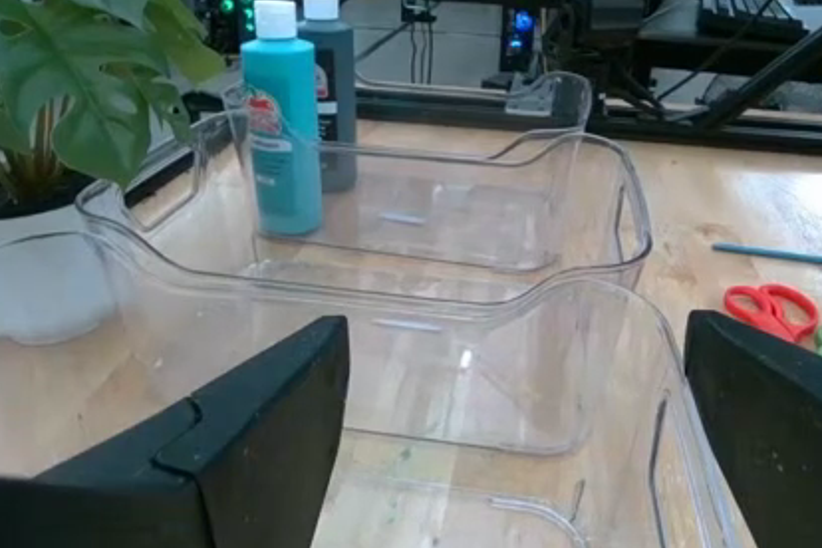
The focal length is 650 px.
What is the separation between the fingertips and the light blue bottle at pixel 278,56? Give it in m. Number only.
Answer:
0.359
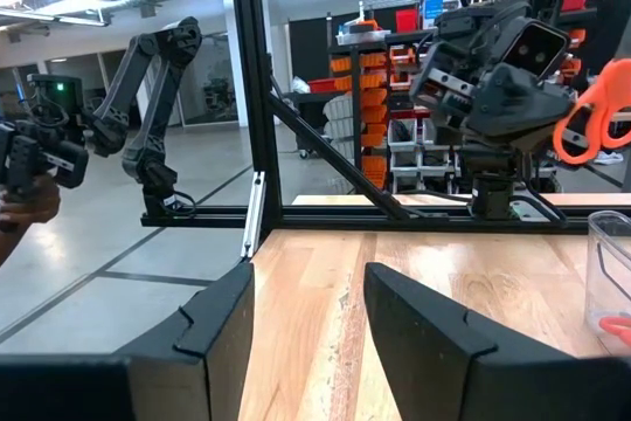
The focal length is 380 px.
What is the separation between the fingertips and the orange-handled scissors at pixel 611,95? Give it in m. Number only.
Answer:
0.292
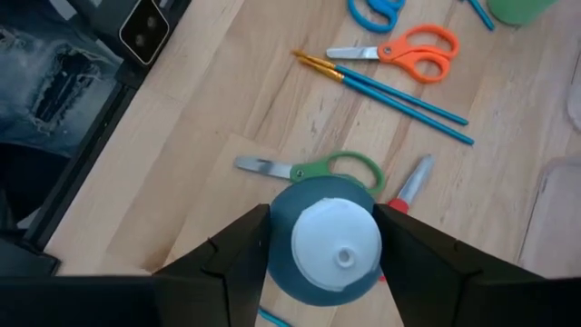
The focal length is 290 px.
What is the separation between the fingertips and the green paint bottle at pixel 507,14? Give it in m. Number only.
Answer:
0.301
